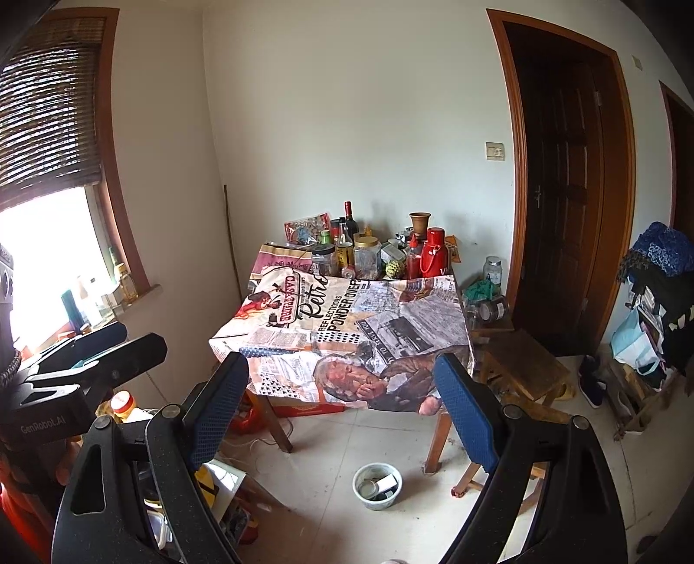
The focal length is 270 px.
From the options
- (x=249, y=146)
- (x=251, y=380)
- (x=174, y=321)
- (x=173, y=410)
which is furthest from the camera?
(x=249, y=146)

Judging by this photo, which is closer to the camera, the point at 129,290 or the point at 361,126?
the point at 129,290

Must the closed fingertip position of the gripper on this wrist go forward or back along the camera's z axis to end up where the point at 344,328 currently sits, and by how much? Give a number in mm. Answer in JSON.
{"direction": "forward", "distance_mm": 632}

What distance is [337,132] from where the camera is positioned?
3.522 ft

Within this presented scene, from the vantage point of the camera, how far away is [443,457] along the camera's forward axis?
0.954 metres

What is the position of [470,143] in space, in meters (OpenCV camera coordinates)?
(0.574, -0.630, 0.946)

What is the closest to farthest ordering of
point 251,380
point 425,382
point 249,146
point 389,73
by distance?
1. point 425,382
2. point 251,380
3. point 389,73
4. point 249,146

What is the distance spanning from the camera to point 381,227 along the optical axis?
1.239 m

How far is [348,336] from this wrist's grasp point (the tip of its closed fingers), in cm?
60.5

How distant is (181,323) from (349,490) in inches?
42.09

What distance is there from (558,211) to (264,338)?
6.870ft

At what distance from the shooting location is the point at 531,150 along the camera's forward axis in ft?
4.910

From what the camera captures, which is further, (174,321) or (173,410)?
(174,321)

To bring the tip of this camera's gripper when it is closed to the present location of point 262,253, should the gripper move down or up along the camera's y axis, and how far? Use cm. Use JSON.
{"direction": "up", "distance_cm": 18.3}

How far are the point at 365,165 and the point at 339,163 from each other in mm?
123

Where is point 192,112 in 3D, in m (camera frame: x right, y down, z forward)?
(-0.764, -0.909, 1.016)

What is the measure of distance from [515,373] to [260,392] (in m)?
0.910

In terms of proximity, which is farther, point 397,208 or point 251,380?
point 397,208

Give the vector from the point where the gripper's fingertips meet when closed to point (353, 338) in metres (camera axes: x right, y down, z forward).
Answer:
(0.038, 0.102, 0.585)

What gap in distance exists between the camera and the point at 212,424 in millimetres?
76

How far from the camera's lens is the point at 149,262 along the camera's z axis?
0.928 metres

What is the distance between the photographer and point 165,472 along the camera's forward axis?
0.152 feet

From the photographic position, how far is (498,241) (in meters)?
1.113

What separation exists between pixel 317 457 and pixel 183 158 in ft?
5.104

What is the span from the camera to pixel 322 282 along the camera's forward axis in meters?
1.019

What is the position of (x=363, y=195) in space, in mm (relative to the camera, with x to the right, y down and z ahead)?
(112, -424, 1189)

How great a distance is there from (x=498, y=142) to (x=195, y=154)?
4.786 feet
